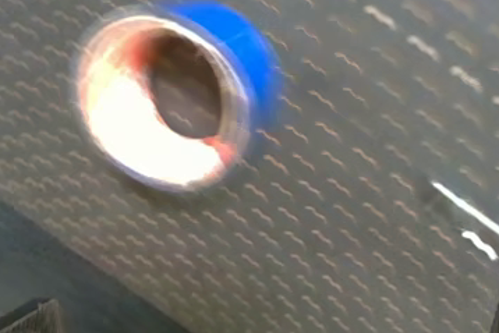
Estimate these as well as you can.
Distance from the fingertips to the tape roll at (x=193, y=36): 5.6 inches.
